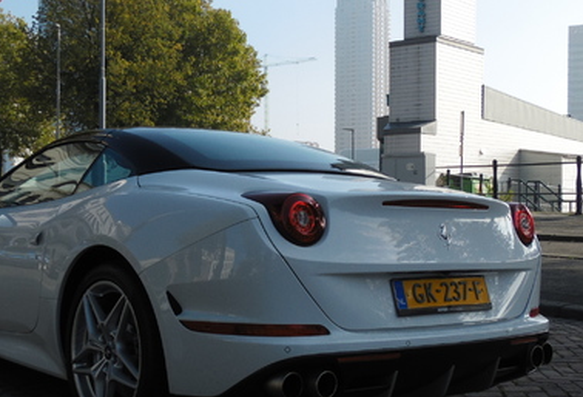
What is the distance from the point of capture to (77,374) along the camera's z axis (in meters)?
3.65

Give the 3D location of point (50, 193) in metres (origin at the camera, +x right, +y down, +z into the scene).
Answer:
(-1.21, -0.02, 4.15)

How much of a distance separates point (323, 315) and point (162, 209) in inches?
30.9

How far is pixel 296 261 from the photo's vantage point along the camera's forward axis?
9.85 feet

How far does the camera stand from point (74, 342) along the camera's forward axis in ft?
12.0

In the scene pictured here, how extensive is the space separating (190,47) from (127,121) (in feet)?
24.9

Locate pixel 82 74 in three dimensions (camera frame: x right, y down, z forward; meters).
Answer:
(-9.01, -5.33, 35.81)

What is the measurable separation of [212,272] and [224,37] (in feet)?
130

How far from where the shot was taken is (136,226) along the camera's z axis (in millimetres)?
3361

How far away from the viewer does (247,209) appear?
10.1 feet

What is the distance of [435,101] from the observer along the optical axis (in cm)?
4683

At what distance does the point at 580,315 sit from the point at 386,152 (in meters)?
39.9

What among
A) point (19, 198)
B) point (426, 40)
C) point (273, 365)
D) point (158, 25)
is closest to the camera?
point (273, 365)

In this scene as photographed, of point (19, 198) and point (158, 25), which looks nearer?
point (19, 198)

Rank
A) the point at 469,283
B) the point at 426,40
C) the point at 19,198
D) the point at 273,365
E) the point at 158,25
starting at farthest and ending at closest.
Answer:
the point at 426,40
the point at 158,25
the point at 19,198
the point at 469,283
the point at 273,365

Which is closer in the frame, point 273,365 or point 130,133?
point 273,365

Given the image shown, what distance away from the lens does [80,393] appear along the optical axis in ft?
11.8

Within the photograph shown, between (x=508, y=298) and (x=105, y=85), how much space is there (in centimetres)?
3134

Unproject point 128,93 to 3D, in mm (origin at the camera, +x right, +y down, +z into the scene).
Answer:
(-6848, -4421, 35102)

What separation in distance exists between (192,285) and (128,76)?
32578mm

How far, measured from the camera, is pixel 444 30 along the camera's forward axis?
47290mm

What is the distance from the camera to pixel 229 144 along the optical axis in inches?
165

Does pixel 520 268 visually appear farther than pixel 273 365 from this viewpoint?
Yes
